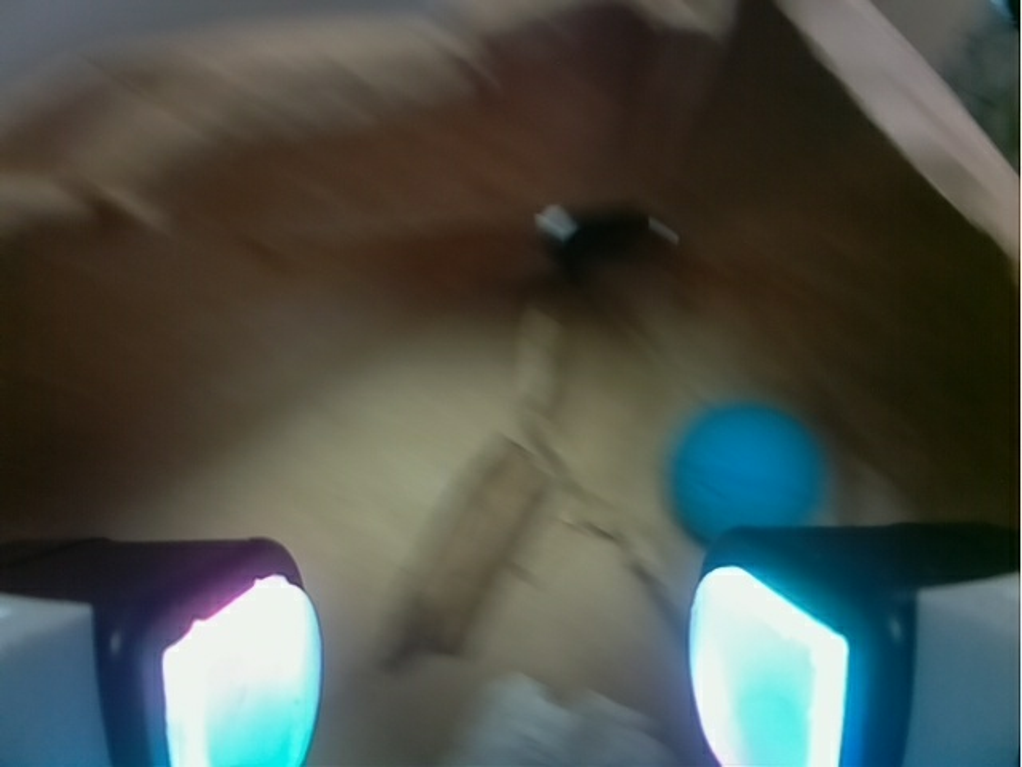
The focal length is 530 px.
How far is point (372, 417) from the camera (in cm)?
16.0
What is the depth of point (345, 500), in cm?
15.0
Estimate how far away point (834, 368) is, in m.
0.141
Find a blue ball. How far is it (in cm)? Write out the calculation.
Pixel: (746, 464)
Endpoints: (667, 483), (822, 452)
Apparent span = √((822 − 667)² + (483 − 452)²) = 158 px
Actual span ≈ 4.1 cm
Distance = focal length × actual span ÷ apparent span = 530 × 4.1 ÷ 158 = 13.8 cm
